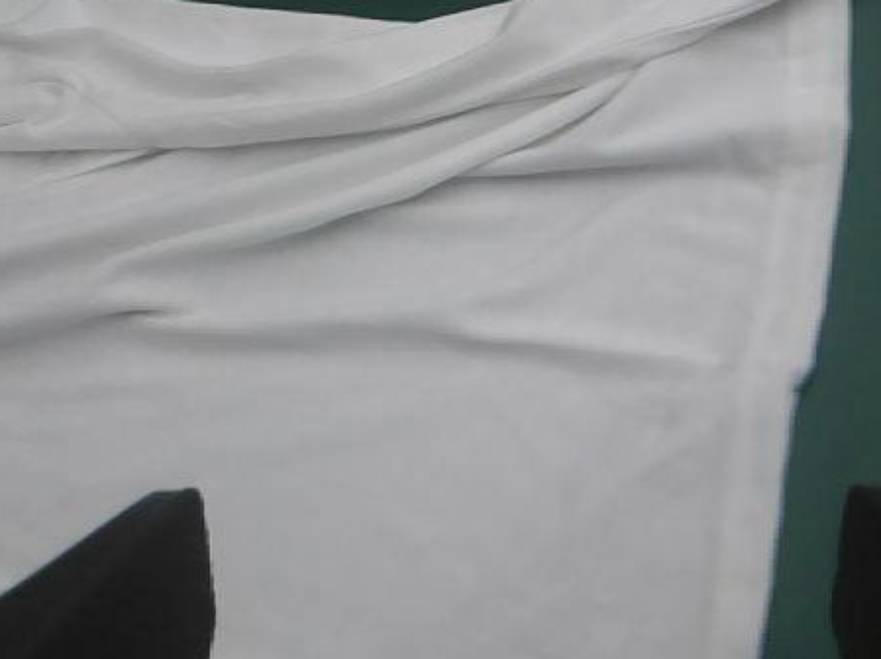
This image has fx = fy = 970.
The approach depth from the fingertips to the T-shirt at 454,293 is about 0.306 metres.
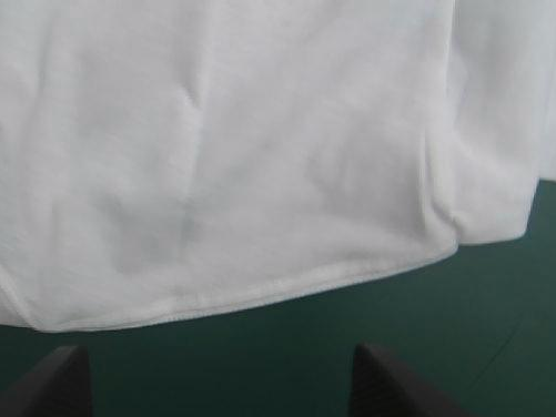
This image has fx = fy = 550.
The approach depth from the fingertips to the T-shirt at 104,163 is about 0.128 metres.
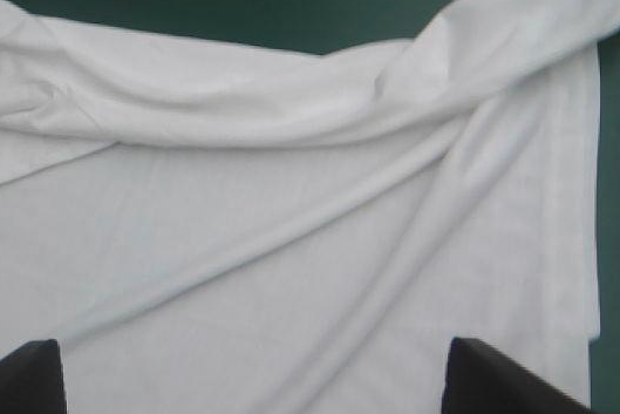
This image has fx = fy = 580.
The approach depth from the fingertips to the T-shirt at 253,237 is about 0.252 metres.
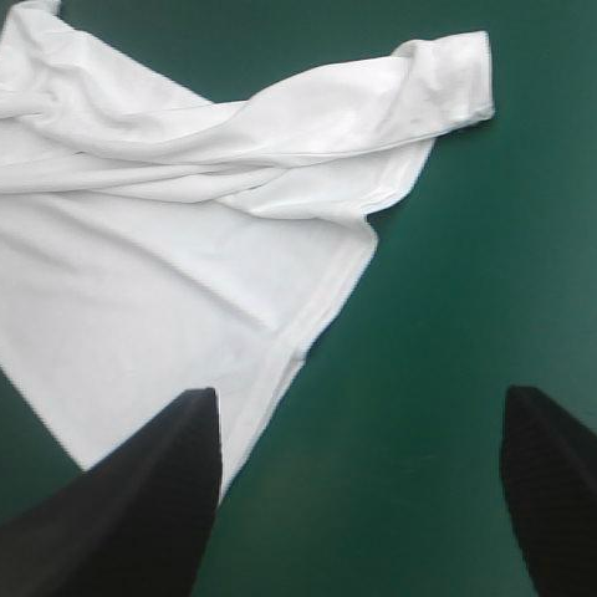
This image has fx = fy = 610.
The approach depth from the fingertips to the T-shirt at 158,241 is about 0.375 metres.
